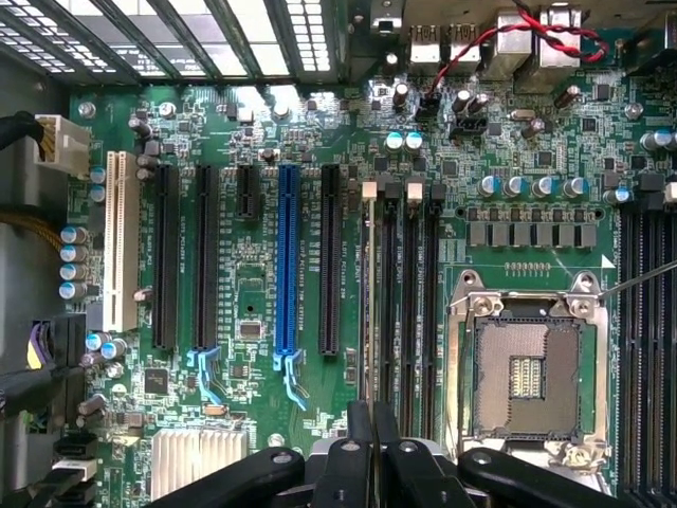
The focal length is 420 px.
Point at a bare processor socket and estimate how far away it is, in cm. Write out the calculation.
Position in the image: (527, 376)
Edges: (449, 373), (607, 375)
Apparent span = √((607 − 449)² + (375 − 373)²) = 158 px
Real span ≈ 7.6 cm
Depth = focal length × real span ÷ apparent span = 420 × 7.6 ÷ 158 = 20.2 cm
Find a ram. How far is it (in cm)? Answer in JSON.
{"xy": [367, 302], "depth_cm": 20.4}
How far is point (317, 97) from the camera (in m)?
0.208
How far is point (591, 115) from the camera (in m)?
0.202
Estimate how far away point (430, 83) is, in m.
0.204
